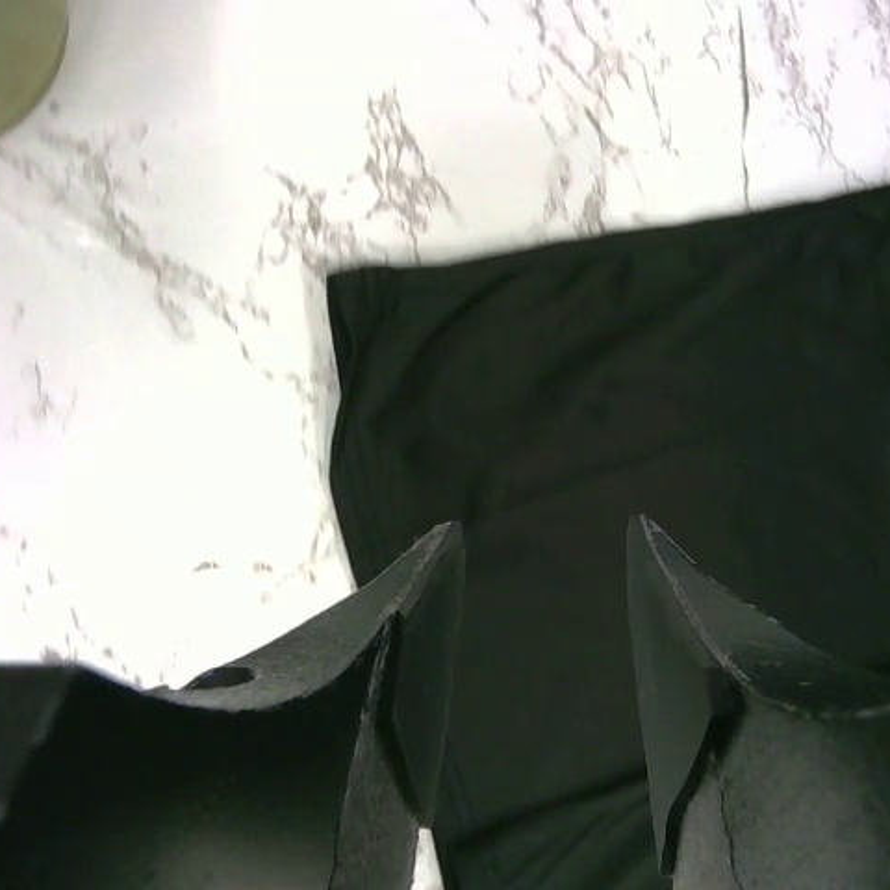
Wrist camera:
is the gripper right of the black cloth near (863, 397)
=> No.
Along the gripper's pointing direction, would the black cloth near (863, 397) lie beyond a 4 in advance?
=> Yes.
